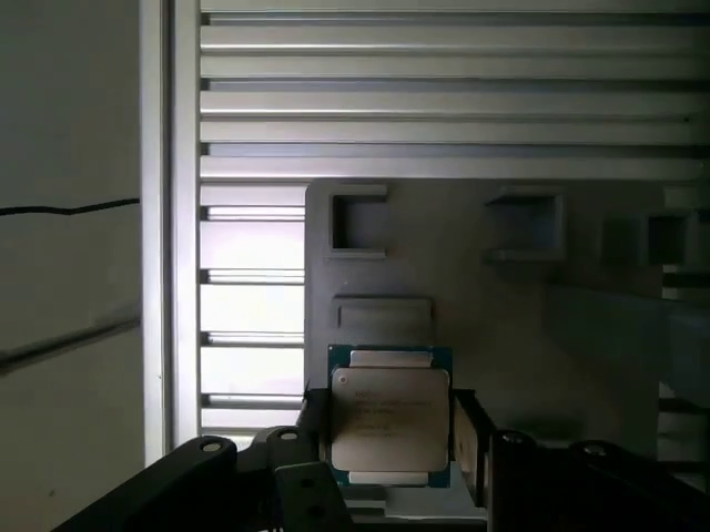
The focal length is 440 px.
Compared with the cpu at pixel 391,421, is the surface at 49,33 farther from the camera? Yes
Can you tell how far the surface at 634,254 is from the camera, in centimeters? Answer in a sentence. The z-distance from the camera to the surface at 634,254 is 23.2 centimeters.
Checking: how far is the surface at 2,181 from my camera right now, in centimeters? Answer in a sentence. The surface at 2,181 lies at roughly 109.0 centimeters from the camera.
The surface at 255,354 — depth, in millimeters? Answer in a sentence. Relative to the camera, the surface at 255,354 sits at a depth of 276 millimeters.
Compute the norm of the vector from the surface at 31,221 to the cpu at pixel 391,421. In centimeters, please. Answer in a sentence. Measured in 3D, the distance from the surface at 31,221 to the cpu at pixel 391,421 is 126.6 centimeters.
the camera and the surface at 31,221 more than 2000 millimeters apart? No
